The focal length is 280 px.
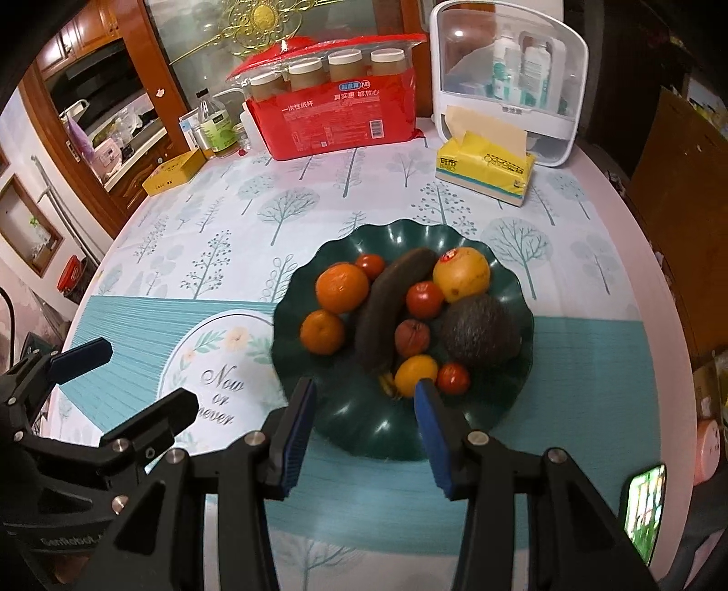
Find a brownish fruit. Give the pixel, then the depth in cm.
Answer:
[411,338], 22.0 cm

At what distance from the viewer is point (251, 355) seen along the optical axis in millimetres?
270

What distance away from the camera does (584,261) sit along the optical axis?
26.7 cm

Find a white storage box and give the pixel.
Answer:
[510, 77]

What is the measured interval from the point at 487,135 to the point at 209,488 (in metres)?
0.446

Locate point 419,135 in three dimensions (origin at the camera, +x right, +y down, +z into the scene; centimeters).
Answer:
(10.5, -34.1, 44.9)

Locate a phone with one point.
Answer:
[646,514]

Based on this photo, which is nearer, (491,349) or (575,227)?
(491,349)

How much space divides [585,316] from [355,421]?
0.264 m

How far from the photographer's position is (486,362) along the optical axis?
0.639 feet

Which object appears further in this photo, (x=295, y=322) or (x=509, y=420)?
(x=295, y=322)

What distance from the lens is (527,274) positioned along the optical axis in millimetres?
271

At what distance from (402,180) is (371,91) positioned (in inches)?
6.64

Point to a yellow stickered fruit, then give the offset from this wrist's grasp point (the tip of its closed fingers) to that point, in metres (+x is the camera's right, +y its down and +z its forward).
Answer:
(461, 272), offset (0.080, -0.070, 0.094)

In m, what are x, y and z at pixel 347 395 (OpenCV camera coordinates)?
(-0.015, 0.071, 0.230)

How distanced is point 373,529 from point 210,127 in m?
0.769

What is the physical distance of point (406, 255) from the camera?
0.853 feet

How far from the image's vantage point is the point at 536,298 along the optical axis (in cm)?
25.6

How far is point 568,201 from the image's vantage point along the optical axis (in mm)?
322

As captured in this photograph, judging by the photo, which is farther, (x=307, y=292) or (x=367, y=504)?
(x=307, y=292)

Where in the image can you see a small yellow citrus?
(415, 373)

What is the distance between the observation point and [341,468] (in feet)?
0.675

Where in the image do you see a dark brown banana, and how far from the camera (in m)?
(386, 314), 0.229 m
